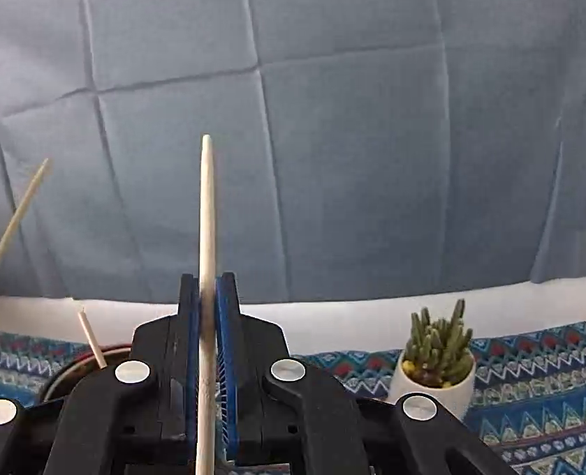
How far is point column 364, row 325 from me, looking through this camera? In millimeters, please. Around 568 mm.
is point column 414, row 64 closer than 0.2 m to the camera No.
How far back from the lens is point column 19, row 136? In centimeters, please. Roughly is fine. About 50 cm from the camera.
